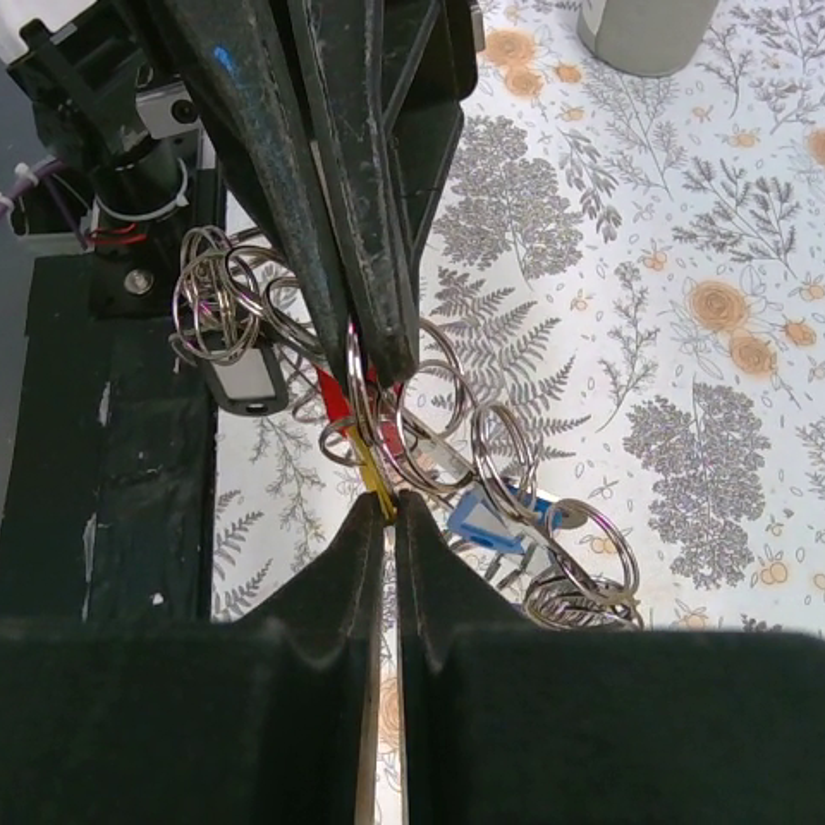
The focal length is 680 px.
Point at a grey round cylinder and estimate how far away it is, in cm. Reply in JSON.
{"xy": [641, 28], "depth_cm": 50.2}
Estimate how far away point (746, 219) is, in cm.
48.3
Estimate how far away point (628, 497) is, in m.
0.402
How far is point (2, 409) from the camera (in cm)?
42.8
